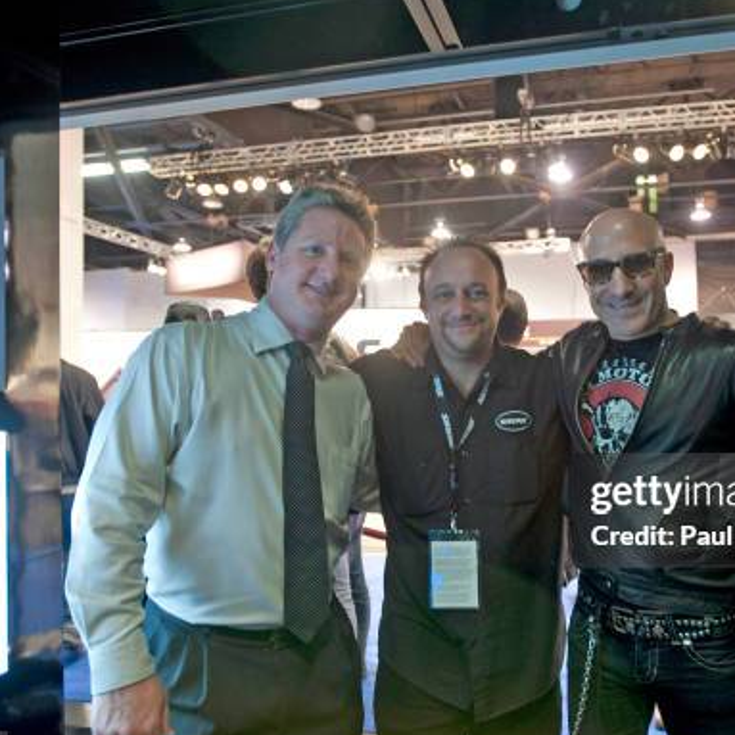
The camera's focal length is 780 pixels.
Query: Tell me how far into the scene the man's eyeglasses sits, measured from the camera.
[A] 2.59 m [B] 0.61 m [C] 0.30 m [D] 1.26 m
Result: [D]
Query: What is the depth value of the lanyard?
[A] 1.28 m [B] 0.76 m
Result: [A]
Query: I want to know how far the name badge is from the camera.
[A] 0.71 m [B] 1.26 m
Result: [B]
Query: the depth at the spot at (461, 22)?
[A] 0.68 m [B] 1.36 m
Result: [B]
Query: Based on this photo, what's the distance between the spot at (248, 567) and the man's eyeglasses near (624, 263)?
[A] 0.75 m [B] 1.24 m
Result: [A]
